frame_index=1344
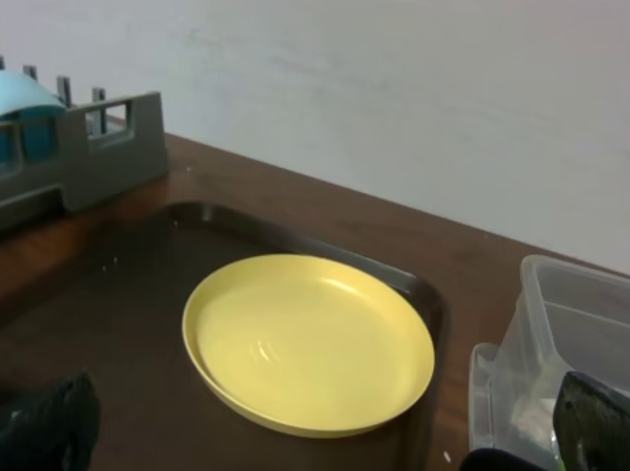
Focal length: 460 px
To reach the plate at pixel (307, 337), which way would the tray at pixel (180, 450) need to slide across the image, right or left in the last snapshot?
Right
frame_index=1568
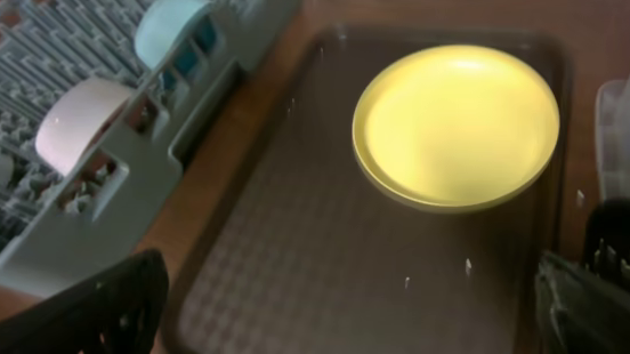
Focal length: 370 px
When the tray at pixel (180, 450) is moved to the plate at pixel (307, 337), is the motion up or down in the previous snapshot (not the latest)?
Up
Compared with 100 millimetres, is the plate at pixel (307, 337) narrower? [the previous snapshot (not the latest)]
No
